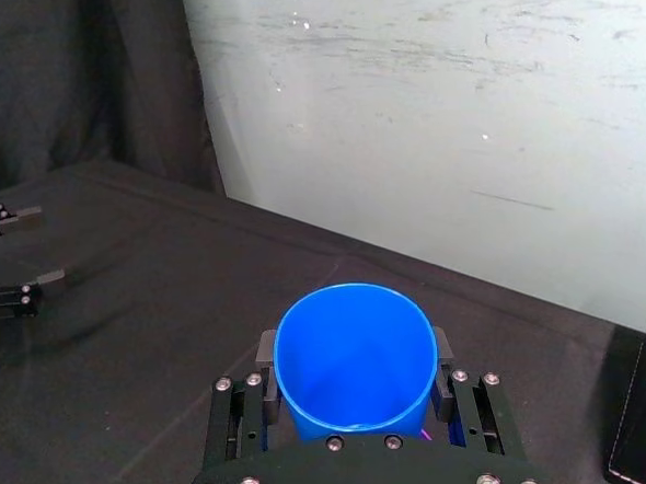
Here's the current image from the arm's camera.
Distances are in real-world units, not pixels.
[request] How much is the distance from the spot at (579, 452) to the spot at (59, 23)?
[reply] 34.3 inches.
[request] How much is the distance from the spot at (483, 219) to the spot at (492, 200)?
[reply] 1.5 inches.
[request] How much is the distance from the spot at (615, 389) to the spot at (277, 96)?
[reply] 28.7 inches.
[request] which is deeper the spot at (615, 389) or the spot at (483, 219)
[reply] The spot at (483, 219).
